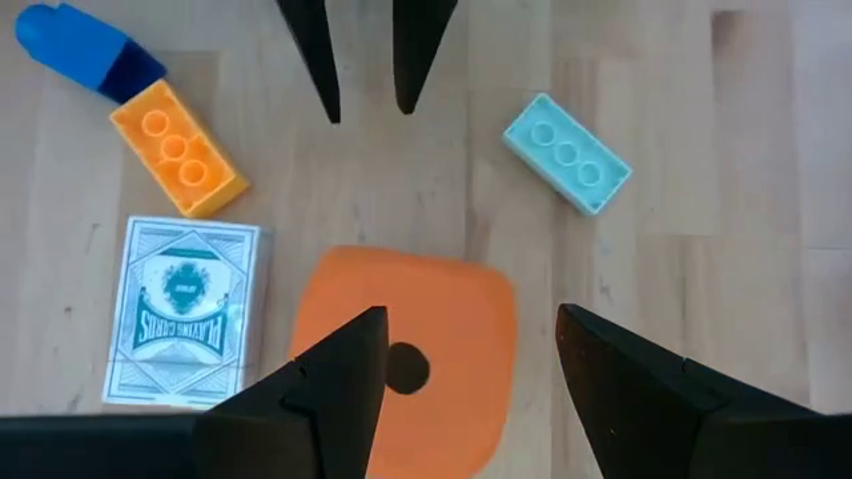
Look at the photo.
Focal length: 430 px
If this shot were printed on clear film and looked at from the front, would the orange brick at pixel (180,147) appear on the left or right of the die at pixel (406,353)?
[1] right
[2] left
2

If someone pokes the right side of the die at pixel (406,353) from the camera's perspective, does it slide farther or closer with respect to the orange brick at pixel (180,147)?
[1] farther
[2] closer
2

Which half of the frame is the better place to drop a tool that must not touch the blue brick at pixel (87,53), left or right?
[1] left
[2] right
2

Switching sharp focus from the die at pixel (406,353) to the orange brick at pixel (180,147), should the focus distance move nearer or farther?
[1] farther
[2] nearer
1

